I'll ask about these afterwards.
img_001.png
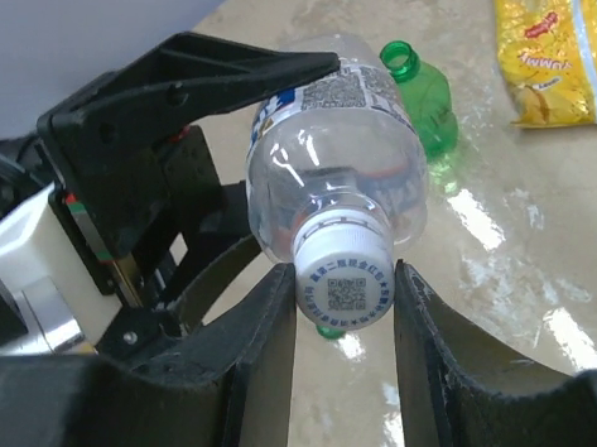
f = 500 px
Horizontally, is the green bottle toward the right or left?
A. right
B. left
A

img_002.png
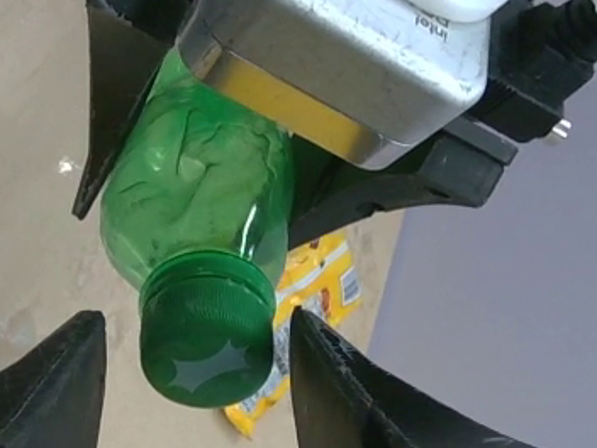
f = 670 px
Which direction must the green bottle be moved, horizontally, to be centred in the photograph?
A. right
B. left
A

